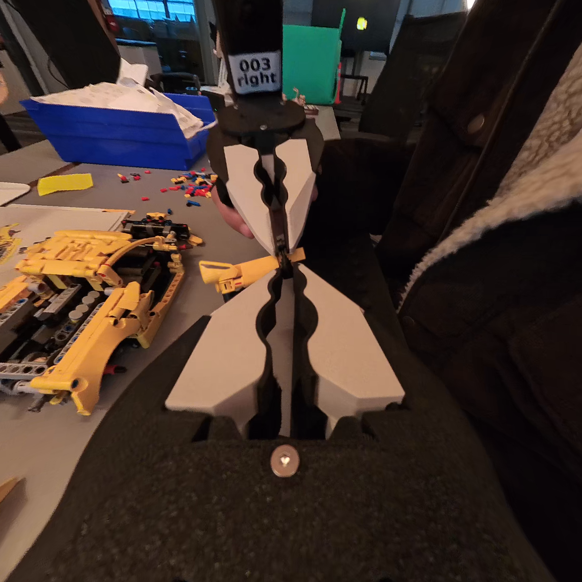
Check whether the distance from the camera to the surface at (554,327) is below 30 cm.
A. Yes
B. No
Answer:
A. Yes
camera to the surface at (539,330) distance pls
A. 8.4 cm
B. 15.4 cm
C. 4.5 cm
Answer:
B. 15.4 cm
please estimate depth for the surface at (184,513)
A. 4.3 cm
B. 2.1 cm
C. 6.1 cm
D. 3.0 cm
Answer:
A. 4.3 cm
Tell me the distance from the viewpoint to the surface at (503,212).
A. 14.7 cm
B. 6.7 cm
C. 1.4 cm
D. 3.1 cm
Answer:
A. 14.7 cm
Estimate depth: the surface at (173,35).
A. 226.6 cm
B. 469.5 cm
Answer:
B. 469.5 cm
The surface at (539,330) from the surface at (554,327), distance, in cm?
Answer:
0.8 cm
